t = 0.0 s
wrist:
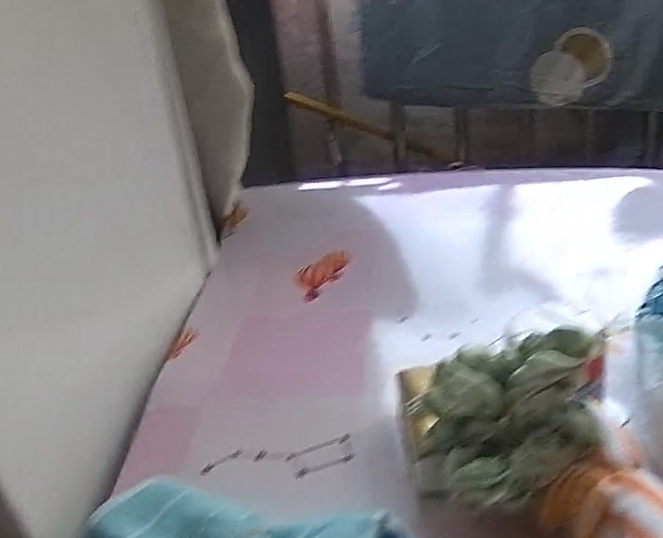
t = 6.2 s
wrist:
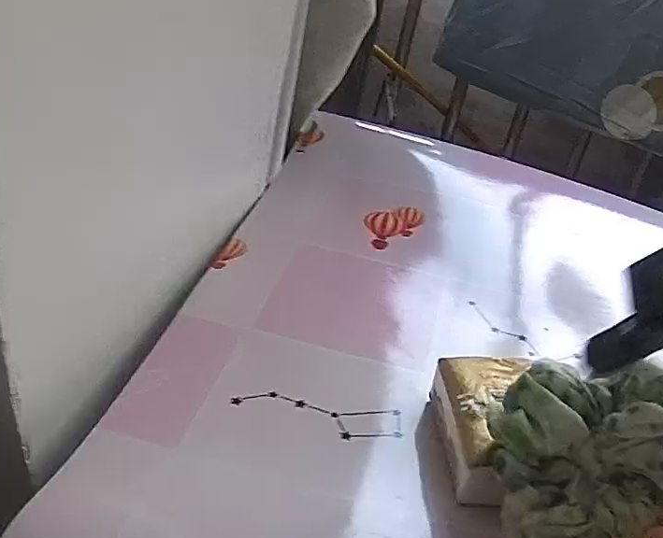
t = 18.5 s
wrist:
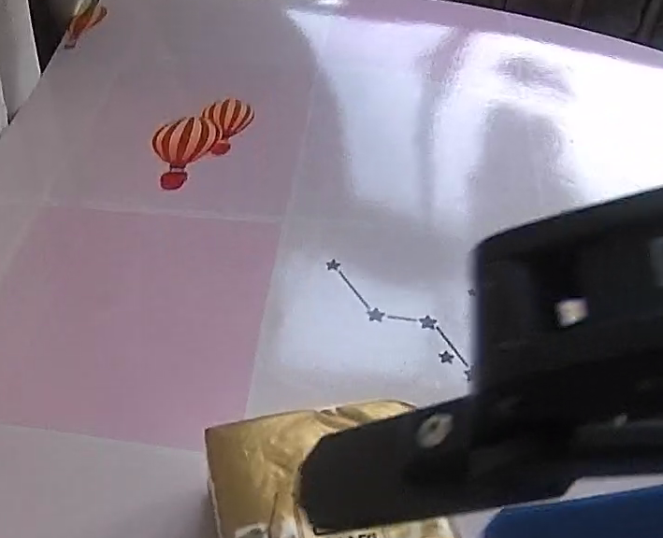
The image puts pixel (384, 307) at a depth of 224 mm.
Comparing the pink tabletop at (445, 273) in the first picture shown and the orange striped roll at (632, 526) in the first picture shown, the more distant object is the pink tabletop.
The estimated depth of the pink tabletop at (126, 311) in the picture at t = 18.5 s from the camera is 216 mm.
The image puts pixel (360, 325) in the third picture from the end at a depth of 464 mm.
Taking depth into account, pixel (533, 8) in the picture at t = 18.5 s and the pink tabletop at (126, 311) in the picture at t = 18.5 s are 1337 mm apart.
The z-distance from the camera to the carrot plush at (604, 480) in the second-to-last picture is 250 mm.
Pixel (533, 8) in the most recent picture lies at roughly 1333 mm from the camera.
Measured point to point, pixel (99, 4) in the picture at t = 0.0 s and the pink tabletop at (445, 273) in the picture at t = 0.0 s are 303 mm apart.
